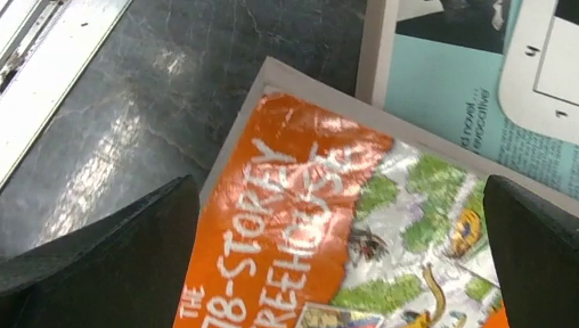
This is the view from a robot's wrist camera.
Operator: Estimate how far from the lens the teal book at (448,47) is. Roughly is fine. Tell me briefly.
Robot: 21cm.
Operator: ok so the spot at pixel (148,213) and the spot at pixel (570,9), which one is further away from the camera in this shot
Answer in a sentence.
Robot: That's the spot at pixel (570,9).
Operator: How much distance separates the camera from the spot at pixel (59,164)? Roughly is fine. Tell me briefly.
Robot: Roughly 22cm from the viewpoint.
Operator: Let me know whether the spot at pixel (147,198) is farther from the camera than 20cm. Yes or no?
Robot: no
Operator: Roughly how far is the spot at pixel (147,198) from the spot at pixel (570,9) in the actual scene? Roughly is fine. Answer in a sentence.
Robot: They're about 21cm apart.
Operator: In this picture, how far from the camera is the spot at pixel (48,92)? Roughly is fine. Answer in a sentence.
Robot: The depth is 22cm.
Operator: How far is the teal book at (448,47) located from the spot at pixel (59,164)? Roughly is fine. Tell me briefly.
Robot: Somewhere around 18cm.
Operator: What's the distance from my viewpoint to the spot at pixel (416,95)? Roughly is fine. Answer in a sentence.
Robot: Its depth is about 21cm.
